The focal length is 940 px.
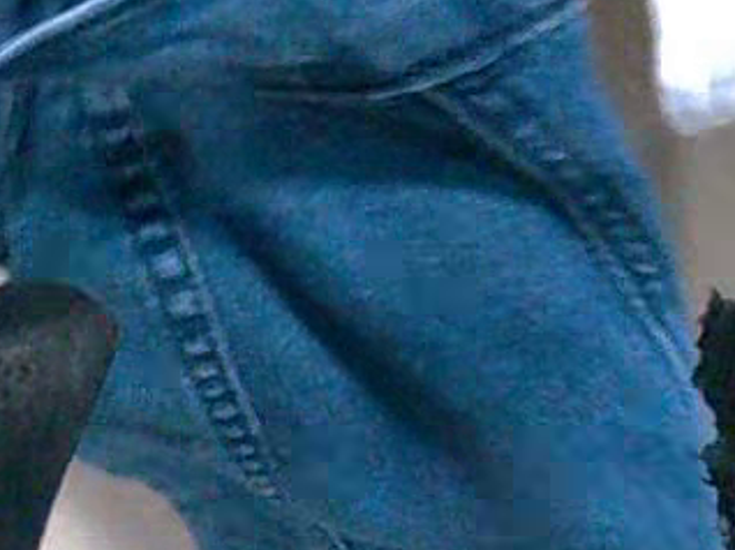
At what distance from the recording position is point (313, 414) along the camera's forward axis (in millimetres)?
185

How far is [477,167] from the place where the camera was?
16.0 centimetres

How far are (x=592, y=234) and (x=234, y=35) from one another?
0.072 m

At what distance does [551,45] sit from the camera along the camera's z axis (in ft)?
0.472

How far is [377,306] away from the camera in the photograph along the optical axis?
6.77 inches

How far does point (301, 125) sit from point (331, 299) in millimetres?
34

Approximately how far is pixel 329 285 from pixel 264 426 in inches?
1.39

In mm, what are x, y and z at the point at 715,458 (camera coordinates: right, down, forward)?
(38, 20, 104)

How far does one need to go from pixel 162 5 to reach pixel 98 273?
6.4 cm

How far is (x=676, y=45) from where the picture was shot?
33.9 cm

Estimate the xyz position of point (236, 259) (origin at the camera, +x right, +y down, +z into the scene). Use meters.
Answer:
(-0.025, -0.003, 0.176)

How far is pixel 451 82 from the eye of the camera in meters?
0.145

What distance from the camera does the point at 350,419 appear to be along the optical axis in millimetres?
185

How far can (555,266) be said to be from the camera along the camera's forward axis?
0.166 meters

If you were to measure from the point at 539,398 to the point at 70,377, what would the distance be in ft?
0.329

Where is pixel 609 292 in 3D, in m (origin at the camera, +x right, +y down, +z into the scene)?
(0.043, 0.003, 0.168)

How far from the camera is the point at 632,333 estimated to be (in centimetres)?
17.0

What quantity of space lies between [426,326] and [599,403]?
0.111 ft
